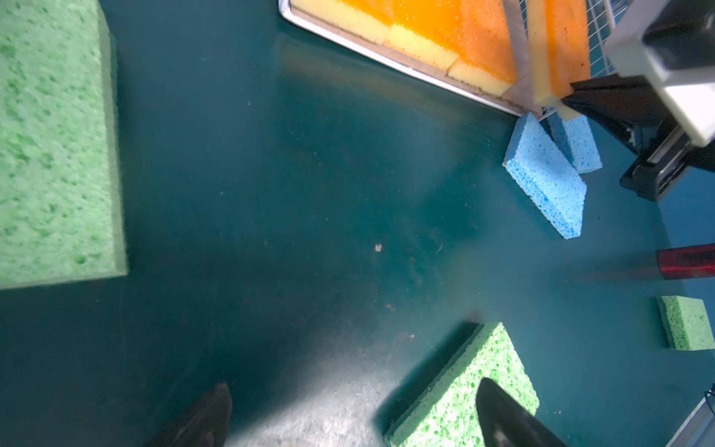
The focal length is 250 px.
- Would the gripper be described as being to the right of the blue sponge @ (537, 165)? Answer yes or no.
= No.
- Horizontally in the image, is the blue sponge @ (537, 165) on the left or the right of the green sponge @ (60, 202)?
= right
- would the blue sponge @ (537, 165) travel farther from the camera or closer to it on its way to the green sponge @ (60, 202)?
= closer
